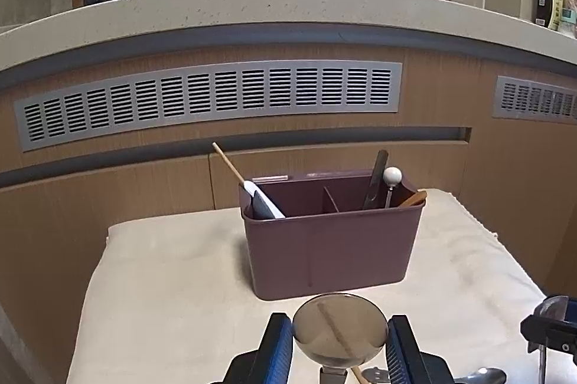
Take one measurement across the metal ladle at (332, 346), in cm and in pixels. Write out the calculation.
Real size ~ 2.9 cm
Edge pixels: (293, 317), (359, 366)
Size in pixels = sqrt((359 - 293)**2 + (366 - 317)**2) = 82 px
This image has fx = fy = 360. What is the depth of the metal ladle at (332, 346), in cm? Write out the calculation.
Distance = focal length * real size / size in pixels = 360 * 2.9 / 82 = 12.7 cm
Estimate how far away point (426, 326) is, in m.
0.362
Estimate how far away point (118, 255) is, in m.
0.428
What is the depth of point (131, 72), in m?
0.395
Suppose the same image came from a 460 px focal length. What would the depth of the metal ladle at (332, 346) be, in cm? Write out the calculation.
Distance = focal length * real size / size in pixels = 460 * 2.9 / 82 = 16.3 cm
